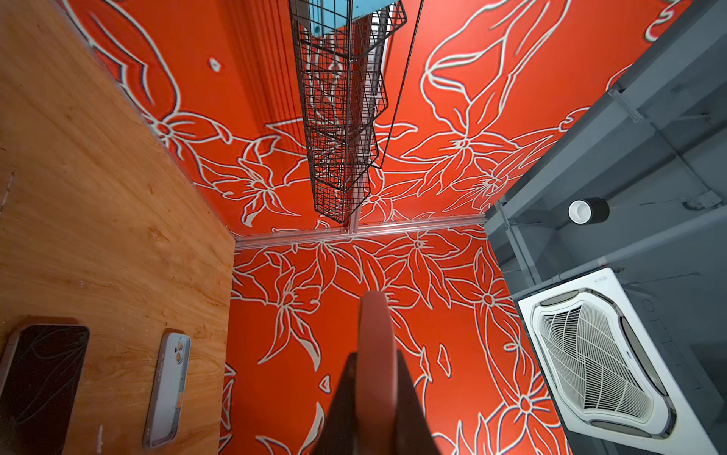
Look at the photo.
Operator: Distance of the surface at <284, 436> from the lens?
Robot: From where the picture was taken, the surface at <284, 436> is about 26.6 inches away.
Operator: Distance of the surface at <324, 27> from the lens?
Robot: From where the picture was taken, the surface at <324, 27> is about 9.8 inches away.
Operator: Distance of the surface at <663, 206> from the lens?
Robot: From where the picture was taken, the surface at <663, 206> is about 76.2 inches away.
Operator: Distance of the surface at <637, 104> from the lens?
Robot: From where the picture was taken, the surface at <637, 104> is about 66.4 inches away.
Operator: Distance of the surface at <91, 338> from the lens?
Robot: From where the picture was taken, the surface at <91, 338> is about 11.9 inches away.
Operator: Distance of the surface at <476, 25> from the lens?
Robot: From where the picture was taken, the surface at <476, 25> is about 16.3 inches away.
